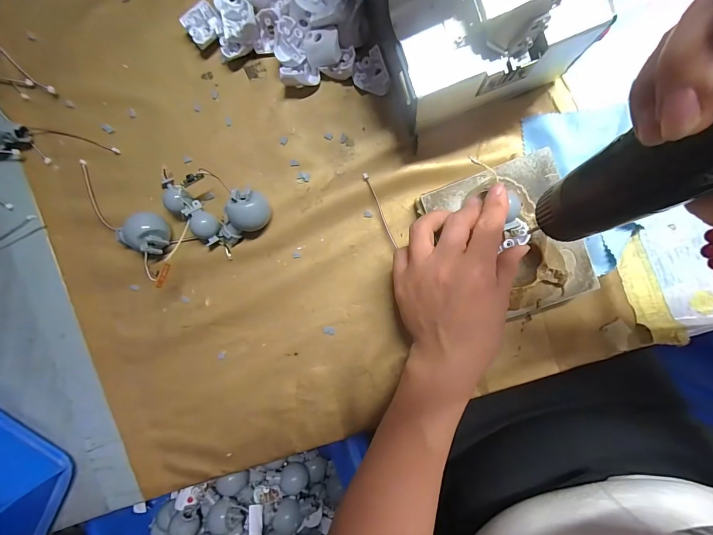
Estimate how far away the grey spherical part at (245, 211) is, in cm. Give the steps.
Edges: (225, 211), (271, 211)
Physical size ≈ 4.1 cm
Size in the image = 271 - 225 = 46 px
Focal length ≈ 340 px
Depth = focal length * physical size / size in the image = 340 * 4.1 / 46 = 30.3 cm
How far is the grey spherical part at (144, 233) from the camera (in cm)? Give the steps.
Edges: (117, 234), (171, 234)
Physical size ≈ 5.1 cm
Size in the image = 171 - 117 = 54 px
Depth = focal length * physical size / size in the image = 340 * 5.1 / 54 = 32.1 cm
